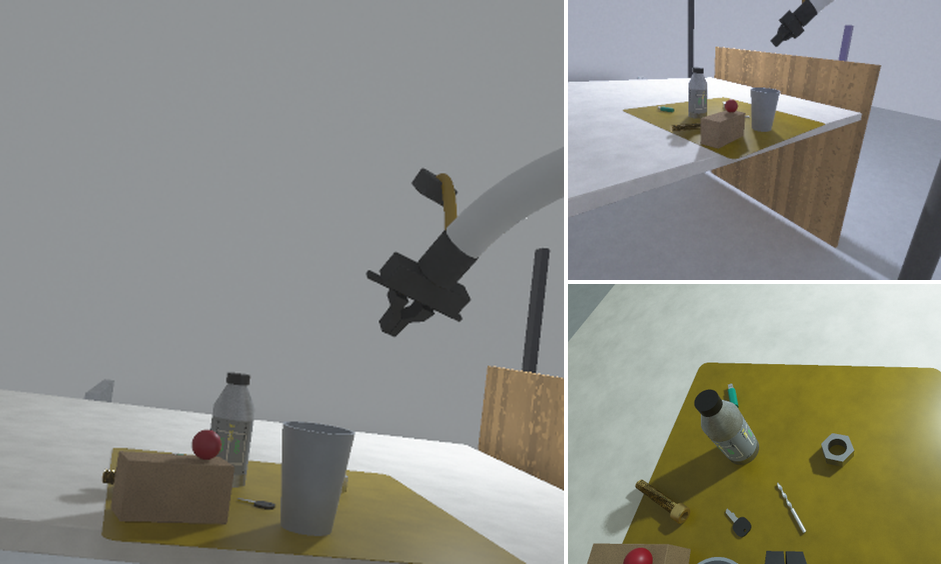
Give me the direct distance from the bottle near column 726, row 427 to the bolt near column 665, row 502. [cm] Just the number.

16.0

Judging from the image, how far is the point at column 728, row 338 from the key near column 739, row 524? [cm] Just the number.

37.5

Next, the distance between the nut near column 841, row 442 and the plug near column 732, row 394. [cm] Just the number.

20.1

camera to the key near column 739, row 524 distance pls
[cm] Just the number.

37.1

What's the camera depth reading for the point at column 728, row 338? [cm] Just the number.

57.1

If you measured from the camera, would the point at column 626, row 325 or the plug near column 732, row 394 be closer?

plug near column 732, row 394

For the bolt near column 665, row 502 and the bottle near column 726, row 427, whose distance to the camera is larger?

bolt

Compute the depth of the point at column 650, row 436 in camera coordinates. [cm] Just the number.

49.8

